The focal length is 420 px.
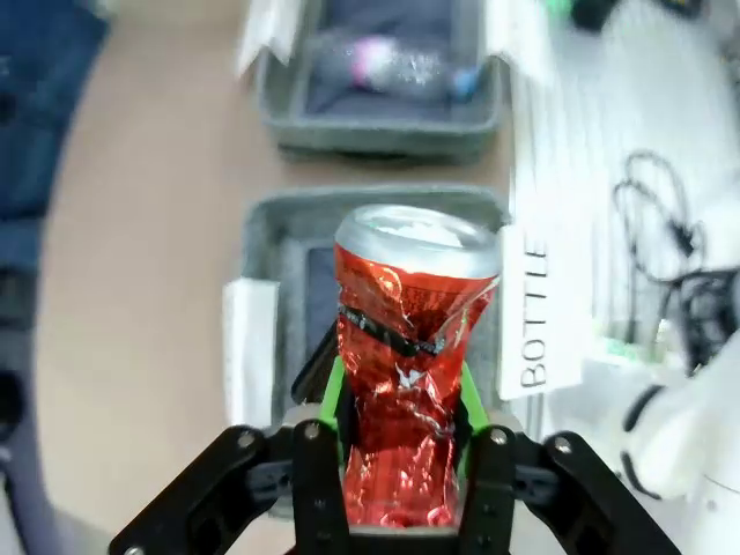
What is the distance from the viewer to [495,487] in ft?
0.283

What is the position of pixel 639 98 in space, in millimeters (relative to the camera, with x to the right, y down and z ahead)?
(441, -302, 539)

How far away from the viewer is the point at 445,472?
12.5 cm

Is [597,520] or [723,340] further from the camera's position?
[723,340]

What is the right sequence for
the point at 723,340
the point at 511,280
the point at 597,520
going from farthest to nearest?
the point at 723,340
the point at 511,280
the point at 597,520

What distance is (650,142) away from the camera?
532 millimetres

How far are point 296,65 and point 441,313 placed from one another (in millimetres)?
416

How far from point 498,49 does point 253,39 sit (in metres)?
0.236

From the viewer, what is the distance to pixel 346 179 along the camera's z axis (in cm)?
42.8

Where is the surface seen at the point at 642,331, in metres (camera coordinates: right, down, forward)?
(0.378, 0.066, 0.496)

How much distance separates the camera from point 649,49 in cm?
54.2

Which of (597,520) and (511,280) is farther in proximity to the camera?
(511,280)

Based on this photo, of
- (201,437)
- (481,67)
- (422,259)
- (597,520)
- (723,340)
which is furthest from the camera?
(723,340)

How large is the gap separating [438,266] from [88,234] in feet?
1.696

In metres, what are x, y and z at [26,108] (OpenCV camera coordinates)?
(-0.479, -0.244, 0.402)

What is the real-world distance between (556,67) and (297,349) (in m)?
0.567

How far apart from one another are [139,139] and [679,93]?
846 millimetres

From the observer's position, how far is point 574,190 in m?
0.539

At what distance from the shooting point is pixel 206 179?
442 mm

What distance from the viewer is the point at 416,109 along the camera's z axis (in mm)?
418

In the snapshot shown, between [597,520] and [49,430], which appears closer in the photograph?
[597,520]

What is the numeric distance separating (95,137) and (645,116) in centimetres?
82.7

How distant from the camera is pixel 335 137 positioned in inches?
14.02
